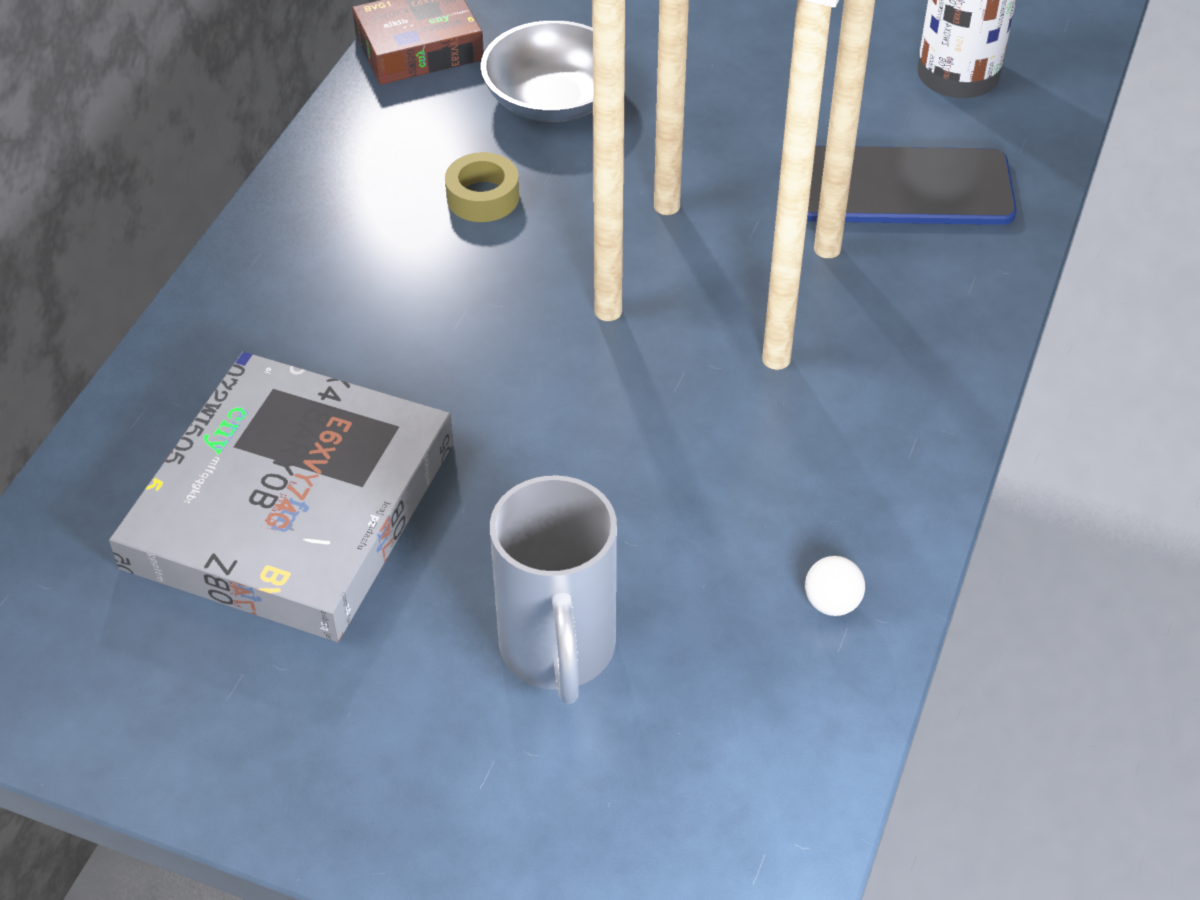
In camera coordinates, the box located at (285, 495) has a depth of 103.6 cm.
Measured point to point, the ball located at (835, 585) and the box located at (285, 495) are 31.8 cm apart.
From where the picture was taken, the ball located at (835, 585) is about 99.3 cm away.
In camera coordinates, the bowl located at (542, 70) has a depth of 132.9 cm.
The surface at (609, 879) lies at a distance from the bowl located at (542, 70) of about 65.1 cm.
